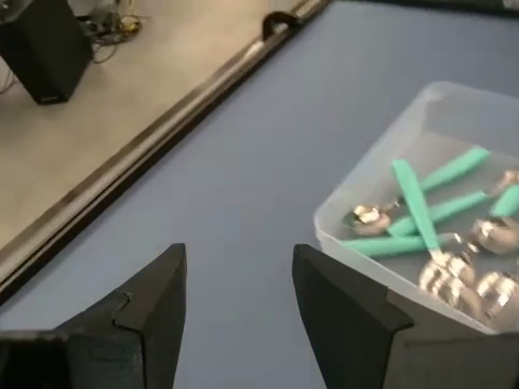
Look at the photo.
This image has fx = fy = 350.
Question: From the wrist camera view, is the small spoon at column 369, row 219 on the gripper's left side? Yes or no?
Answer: no

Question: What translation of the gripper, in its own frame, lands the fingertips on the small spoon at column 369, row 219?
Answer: right 0.160 meters, down 0.094 meters, forward 0.246 meters

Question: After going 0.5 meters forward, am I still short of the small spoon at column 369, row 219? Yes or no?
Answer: no

